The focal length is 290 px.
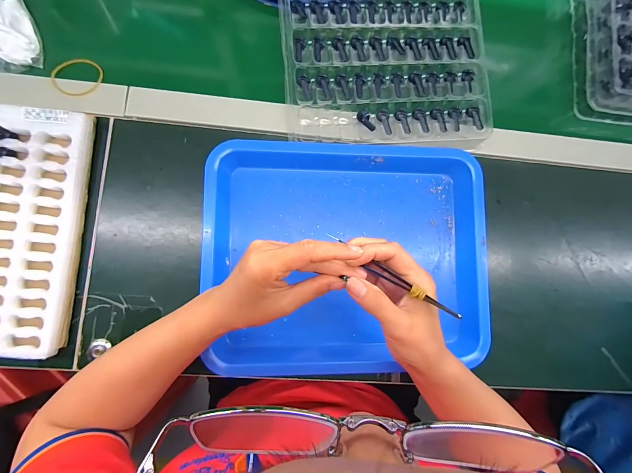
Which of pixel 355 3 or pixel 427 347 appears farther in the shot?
pixel 355 3

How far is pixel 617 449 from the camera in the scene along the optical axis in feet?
1.675

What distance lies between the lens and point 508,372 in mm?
367

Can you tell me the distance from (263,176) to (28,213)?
25.7 cm

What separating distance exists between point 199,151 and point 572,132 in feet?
1.902

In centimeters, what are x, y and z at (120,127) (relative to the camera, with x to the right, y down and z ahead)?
(-23.9, -13.4, 35.7)

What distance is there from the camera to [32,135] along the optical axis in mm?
328

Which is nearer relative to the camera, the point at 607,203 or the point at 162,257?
the point at 162,257

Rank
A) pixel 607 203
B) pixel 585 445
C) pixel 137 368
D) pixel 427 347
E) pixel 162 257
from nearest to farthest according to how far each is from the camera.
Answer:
pixel 427 347, pixel 137 368, pixel 162 257, pixel 607 203, pixel 585 445

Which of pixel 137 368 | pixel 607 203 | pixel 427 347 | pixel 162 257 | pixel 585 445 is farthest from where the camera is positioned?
pixel 585 445

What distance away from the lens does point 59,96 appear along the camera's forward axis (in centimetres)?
35.1

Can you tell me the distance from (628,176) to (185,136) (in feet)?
1.899

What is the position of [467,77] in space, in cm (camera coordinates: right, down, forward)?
(19.7, -20.8, 38.0)

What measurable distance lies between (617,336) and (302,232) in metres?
0.441

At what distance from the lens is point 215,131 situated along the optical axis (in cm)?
36.7

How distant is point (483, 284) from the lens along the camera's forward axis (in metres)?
0.348

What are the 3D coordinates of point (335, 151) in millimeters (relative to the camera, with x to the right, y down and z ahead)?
(23, -101, 347)

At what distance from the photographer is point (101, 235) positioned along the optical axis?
1.134 ft

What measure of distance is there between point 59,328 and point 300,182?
0.314m

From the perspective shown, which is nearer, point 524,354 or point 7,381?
point 524,354

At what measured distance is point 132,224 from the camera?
0.347m

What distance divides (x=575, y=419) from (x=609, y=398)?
8.1 cm

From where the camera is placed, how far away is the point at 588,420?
0.559 metres
